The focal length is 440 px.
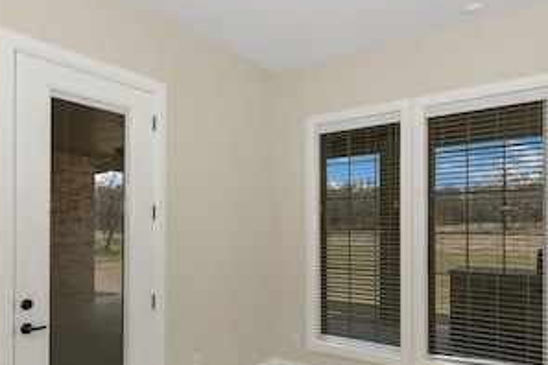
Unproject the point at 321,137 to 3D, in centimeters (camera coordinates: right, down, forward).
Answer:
(49, -39, 443)

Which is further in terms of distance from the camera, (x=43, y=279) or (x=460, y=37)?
(x=460, y=37)

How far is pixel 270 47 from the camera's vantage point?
410cm

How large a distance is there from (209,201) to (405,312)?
1926mm

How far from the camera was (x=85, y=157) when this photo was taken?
3003mm

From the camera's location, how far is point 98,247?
9.84 ft

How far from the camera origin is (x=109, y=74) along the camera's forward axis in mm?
3185

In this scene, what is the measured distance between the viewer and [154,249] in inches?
131

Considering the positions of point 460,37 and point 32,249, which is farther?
point 460,37

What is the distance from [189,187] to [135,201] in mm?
530

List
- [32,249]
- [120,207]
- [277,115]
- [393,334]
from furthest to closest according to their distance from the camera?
[277,115] → [393,334] → [120,207] → [32,249]

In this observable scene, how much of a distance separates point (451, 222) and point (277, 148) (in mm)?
1909

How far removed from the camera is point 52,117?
285cm

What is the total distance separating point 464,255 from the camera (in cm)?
345

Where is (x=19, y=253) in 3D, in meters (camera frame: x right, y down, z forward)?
(-1.44, 0.43, 2.56)

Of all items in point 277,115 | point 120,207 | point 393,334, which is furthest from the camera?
point 277,115

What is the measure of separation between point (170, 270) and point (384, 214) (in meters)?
1.92

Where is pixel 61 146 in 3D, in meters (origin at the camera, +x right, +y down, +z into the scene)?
(-1.30, -0.18, 2.87)

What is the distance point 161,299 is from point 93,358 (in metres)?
0.63

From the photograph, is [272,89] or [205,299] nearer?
[205,299]

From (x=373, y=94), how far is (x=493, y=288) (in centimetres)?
194

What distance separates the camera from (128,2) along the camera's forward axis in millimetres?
3404

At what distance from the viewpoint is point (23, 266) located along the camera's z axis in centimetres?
257
